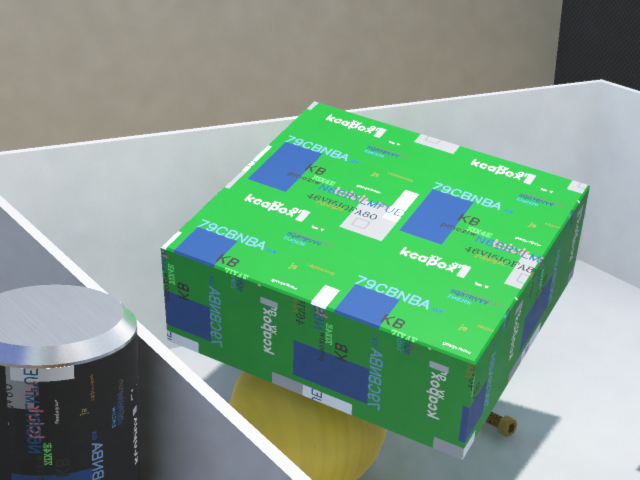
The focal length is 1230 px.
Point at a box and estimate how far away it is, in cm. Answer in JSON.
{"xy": [376, 272], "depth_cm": 46.3}
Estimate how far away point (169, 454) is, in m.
0.384
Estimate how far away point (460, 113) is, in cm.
70.1
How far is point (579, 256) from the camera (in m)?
0.792
